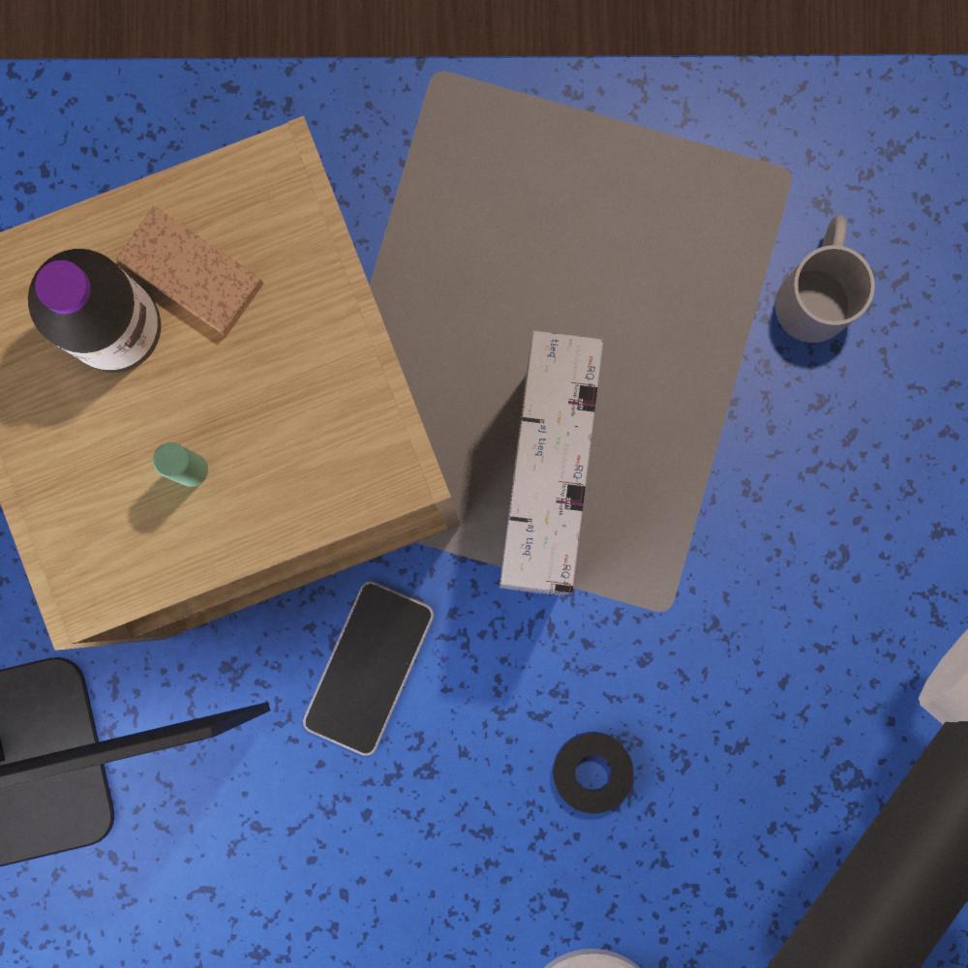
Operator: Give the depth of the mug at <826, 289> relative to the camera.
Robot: About 176 cm
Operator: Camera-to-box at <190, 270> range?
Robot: About 130 cm
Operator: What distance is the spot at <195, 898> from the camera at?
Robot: About 173 cm
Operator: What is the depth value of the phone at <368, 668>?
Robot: About 174 cm
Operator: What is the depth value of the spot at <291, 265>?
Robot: About 132 cm
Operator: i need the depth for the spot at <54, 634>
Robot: About 130 cm
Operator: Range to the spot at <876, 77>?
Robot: About 178 cm
